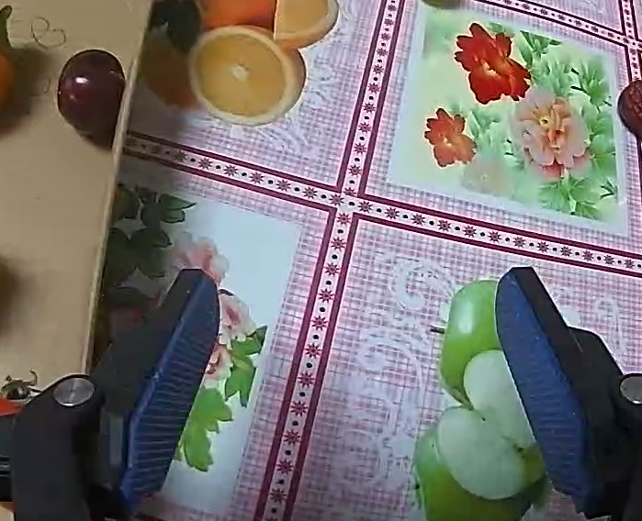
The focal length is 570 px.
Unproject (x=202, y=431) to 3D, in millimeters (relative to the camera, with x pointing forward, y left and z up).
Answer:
(163, 35, -52)

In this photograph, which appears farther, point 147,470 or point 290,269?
point 290,269

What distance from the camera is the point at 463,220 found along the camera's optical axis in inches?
7.71

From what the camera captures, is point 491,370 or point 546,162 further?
point 546,162

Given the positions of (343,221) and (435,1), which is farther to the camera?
(435,1)

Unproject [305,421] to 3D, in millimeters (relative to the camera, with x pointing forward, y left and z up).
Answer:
(167, 5, -49)

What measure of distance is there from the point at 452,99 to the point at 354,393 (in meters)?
0.12

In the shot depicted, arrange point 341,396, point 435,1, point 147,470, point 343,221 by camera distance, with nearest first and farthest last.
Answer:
point 147,470
point 341,396
point 343,221
point 435,1

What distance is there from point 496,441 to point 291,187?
10.9 centimetres

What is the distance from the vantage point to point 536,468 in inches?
6.56

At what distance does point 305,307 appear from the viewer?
0.590 ft

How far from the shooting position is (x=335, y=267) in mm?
185

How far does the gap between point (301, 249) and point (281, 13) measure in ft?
0.34

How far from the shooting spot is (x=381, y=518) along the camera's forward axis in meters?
0.16

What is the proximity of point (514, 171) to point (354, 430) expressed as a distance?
4.42 inches

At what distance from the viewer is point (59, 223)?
174mm

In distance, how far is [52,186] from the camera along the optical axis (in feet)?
0.58

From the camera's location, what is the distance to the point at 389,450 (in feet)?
0.55

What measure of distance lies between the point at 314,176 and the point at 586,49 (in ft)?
0.48

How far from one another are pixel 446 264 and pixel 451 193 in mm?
27

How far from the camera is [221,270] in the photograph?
181 millimetres

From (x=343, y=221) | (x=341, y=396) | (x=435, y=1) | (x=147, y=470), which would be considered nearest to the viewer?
(x=147, y=470)

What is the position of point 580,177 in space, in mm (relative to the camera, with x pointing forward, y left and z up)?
(206, -102, 30)
